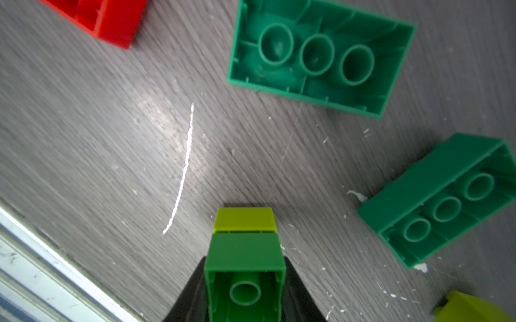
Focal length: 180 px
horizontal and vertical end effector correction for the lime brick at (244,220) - 3 mm left / 20 mm up
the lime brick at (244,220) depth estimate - 95 mm
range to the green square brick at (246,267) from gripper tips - 26 mm
